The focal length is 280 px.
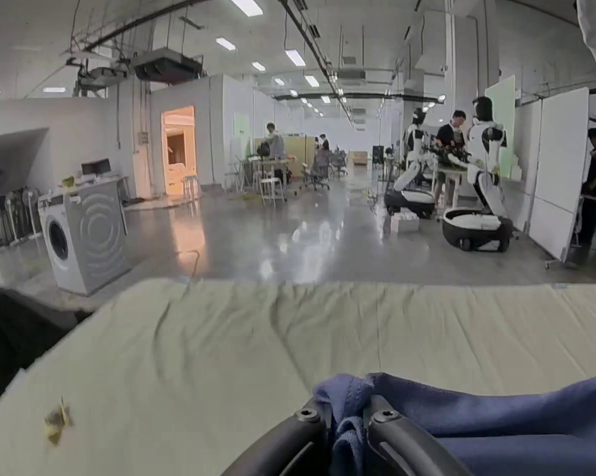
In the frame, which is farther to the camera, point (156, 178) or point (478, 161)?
point (156, 178)

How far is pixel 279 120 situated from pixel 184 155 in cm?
256.3

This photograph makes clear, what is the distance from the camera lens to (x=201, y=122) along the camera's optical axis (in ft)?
21.562

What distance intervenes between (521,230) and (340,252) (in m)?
2.416

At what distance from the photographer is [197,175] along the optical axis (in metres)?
6.889

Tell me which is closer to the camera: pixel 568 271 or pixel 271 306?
pixel 271 306

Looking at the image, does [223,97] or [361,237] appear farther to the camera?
[223,97]

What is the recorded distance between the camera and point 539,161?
240.3 centimetres

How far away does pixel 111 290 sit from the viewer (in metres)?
2.025

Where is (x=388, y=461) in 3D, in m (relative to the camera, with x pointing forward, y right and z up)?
(0.060, 0.023, -0.063)

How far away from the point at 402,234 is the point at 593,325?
2641 millimetres

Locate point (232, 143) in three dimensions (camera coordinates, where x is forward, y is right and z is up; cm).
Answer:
(690.9, -167.9, 237.8)

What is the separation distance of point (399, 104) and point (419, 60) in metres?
1.346

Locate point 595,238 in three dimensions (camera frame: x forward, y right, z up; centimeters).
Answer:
(251.2, 415.9, 15.8)

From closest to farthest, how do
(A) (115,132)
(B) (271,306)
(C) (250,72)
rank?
(B) (271,306), (A) (115,132), (C) (250,72)

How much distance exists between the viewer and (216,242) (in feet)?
10.543

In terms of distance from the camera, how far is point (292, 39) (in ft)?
19.777

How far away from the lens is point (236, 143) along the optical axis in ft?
23.005

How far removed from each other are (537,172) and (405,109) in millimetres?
4351

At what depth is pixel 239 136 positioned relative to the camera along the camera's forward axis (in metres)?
7.048

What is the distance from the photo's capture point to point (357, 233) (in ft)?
10.568

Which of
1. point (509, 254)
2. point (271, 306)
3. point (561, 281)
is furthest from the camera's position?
point (509, 254)

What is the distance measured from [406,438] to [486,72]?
21.676 feet
